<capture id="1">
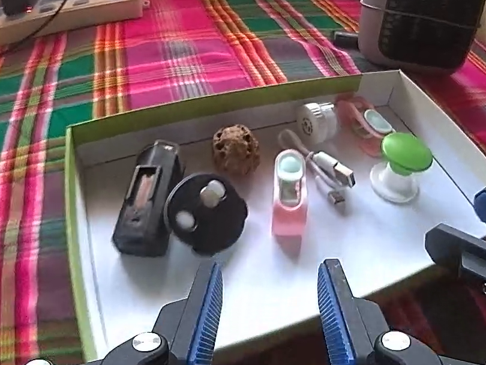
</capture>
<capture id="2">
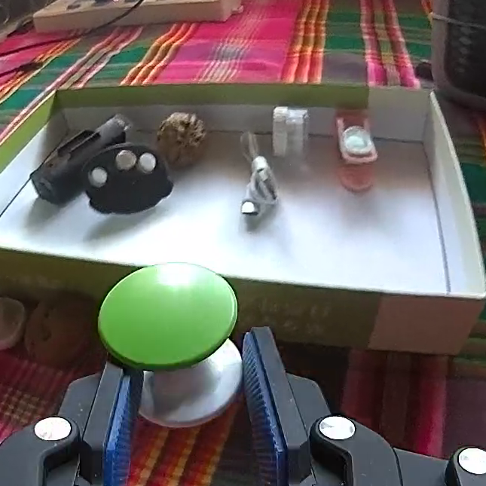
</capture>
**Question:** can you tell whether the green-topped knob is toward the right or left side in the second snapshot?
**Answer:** left

